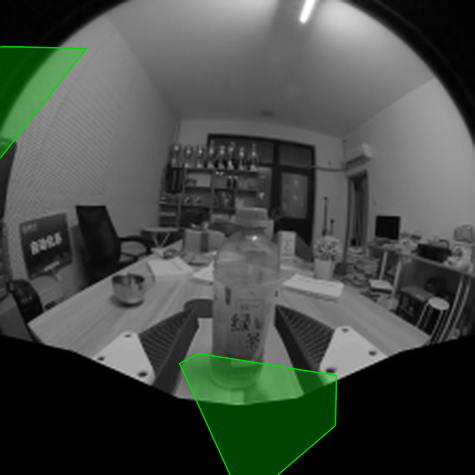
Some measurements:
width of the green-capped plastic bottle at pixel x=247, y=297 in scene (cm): 4.4
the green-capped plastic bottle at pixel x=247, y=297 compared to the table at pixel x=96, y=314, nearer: green-capped plastic bottle
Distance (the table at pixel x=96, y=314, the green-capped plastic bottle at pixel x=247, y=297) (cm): 33.7
